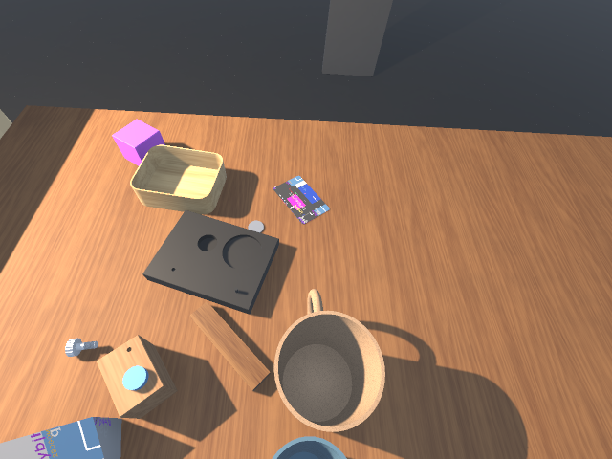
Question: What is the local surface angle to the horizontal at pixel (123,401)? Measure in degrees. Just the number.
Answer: 0

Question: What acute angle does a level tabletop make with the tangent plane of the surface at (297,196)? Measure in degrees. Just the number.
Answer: 0

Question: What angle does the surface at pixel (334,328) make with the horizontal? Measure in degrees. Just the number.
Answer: 87

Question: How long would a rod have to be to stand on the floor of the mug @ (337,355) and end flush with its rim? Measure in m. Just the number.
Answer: 0.103

